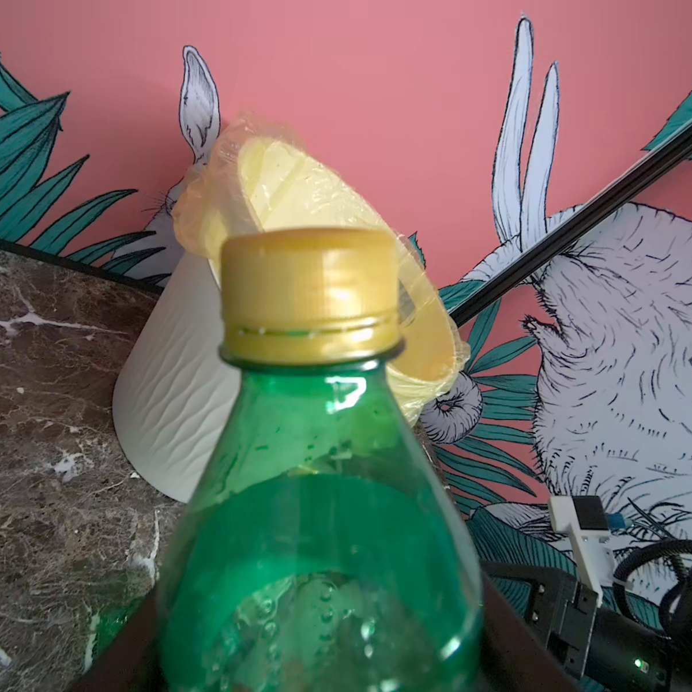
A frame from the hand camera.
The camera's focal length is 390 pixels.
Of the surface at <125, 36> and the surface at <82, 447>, the surface at <82, 447> is lower.
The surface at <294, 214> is 23.9 cm above the work surface.
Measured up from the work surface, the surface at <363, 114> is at 34.2 cm.
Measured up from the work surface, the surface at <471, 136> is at 41.9 cm.
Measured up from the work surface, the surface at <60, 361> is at 0.0 cm.
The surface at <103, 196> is 8.5 cm above the work surface.
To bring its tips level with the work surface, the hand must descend 33.9 cm.
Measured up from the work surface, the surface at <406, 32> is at 43.5 cm.
